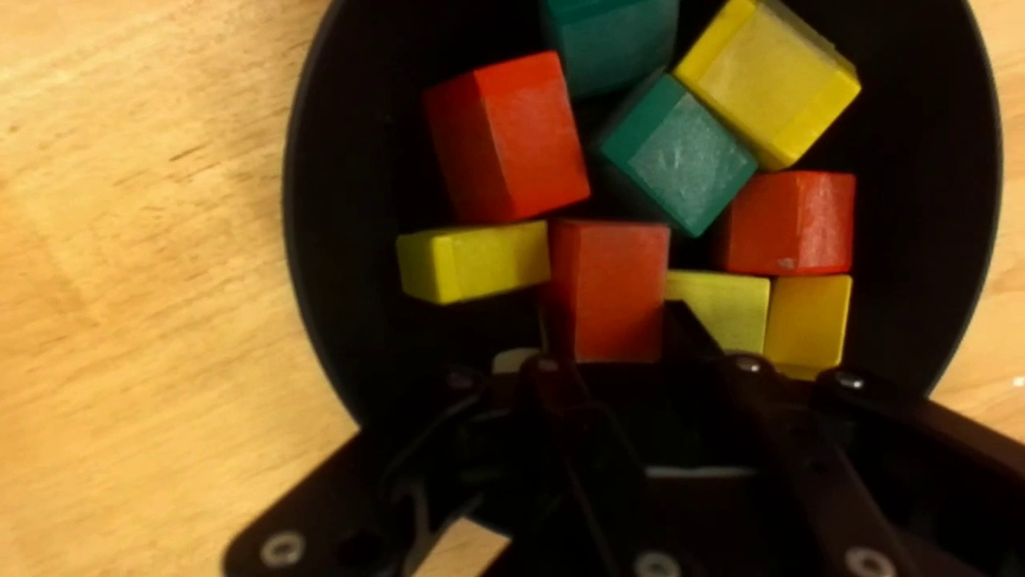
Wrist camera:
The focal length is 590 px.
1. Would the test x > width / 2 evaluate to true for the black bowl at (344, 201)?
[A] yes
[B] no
B
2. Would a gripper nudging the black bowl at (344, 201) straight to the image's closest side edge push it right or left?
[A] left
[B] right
A
